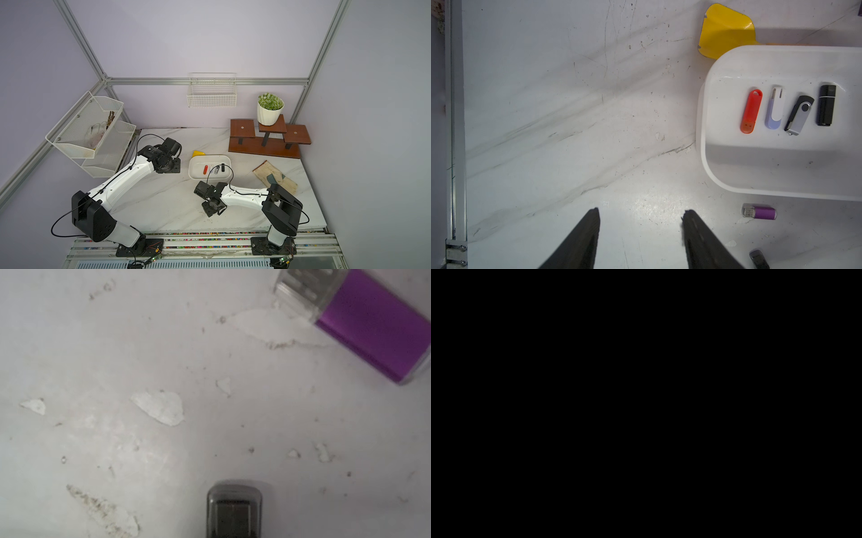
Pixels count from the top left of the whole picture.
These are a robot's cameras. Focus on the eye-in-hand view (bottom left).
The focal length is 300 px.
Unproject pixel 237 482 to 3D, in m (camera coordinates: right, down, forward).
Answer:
(0.008, 0.027, 0.106)

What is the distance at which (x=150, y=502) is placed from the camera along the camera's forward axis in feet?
0.361

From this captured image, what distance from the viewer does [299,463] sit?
0.103 metres

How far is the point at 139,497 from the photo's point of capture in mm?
110

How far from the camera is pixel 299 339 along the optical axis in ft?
0.319

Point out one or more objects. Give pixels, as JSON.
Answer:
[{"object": "clear plastic cap", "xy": [312, 271]}]

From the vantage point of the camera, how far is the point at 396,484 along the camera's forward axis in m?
0.100

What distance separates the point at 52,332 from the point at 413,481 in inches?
5.09

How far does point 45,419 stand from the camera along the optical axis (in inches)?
4.28

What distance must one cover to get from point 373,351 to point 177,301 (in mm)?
60

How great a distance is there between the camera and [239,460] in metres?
0.105

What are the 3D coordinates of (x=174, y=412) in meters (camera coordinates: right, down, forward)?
(-0.014, 0.003, 0.104)

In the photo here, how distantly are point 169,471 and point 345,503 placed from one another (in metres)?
0.063

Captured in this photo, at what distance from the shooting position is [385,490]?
0.101m

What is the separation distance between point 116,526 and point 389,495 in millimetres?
100
